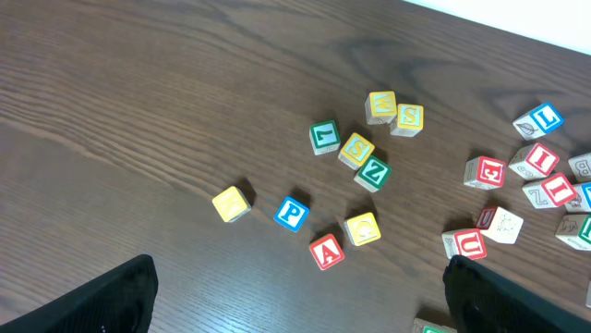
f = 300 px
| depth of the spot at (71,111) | 39.7 cm |
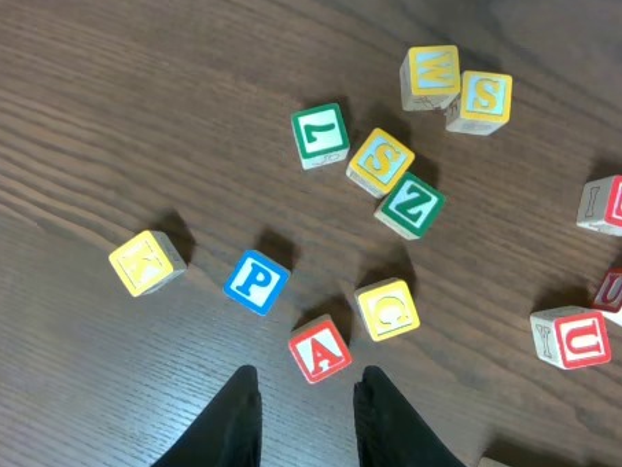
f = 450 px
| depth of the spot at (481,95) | 27.2 cm |
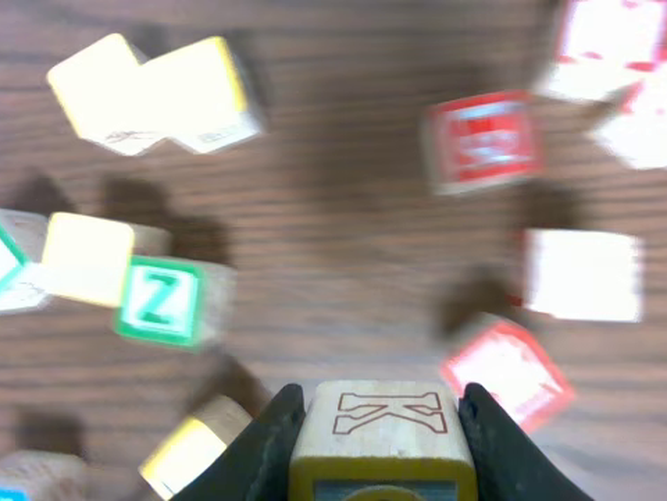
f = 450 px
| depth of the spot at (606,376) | 17.9 cm |
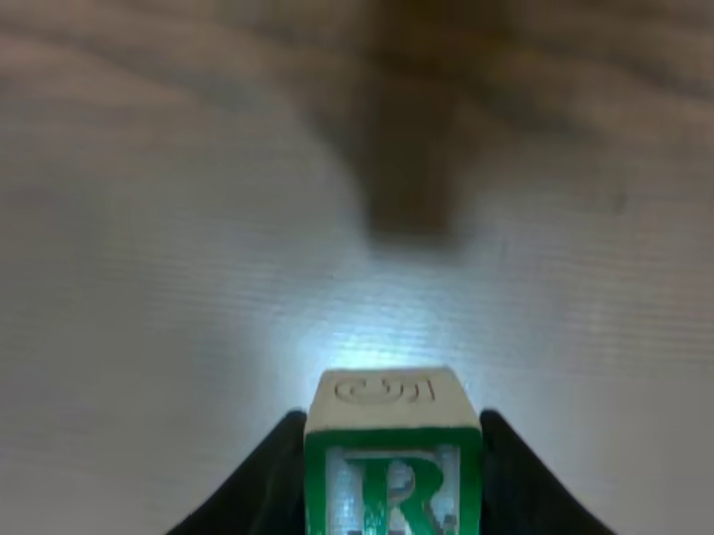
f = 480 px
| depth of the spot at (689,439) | 16.3 cm |
